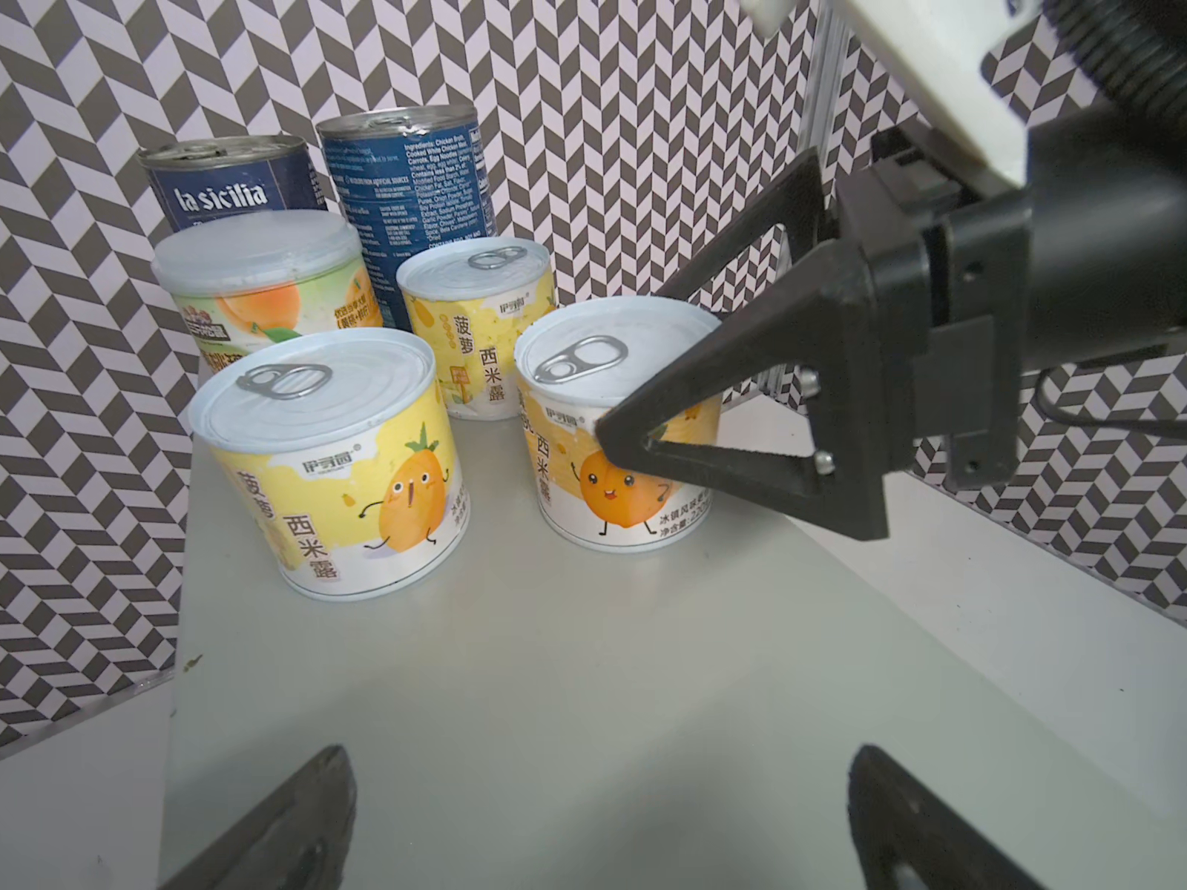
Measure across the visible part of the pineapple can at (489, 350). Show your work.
Physical span ≈ 9.3 cm
Opposite edges: (467, 239), (503, 418)
Span in the image = √((503 - 467)² + (418 - 239)²) = 183 px
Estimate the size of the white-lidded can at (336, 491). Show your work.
Physical span ≈ 9.7 cm
Opposite edges: (299, 338), (363, 598)
Span in the image = √((363 - 299)² + (598 - 338)²) = 268 px
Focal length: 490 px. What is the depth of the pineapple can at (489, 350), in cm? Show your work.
Depth = focal length × physical span / span in the image = 490 × 9.3 / 183 = 24.9 cm
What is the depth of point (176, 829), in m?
0.126
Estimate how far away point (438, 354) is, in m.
0.245
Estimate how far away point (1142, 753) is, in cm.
45.4
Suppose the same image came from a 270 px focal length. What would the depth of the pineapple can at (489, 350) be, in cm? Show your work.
Depth = focal length × physical span / span in the image = 270 × 9.3 / 183 = 13.7 cm
